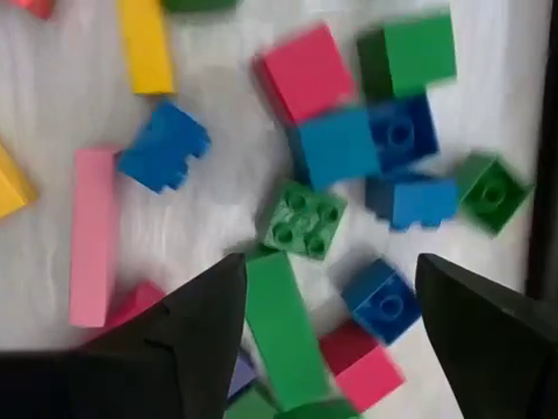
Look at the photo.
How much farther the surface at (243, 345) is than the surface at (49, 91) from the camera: 41 mm.
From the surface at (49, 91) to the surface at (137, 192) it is 55 mm.
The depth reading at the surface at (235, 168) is 185 mm.
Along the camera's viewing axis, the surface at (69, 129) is 168 mm out.
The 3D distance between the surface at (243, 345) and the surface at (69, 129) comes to 136 mm.
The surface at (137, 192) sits 180 mm from the camera.
